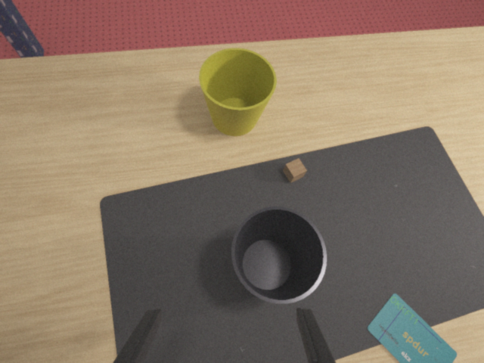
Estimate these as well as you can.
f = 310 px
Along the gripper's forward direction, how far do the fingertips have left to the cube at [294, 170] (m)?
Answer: About 0.225m.
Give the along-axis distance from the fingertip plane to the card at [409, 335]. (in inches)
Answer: About 6.1in.
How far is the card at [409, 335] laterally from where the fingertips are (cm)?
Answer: Right: 18.9cm.
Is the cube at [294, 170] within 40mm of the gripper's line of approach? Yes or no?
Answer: No.
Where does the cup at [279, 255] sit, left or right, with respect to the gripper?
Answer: Right.
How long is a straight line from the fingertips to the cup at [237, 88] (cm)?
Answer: About 32.5cm.
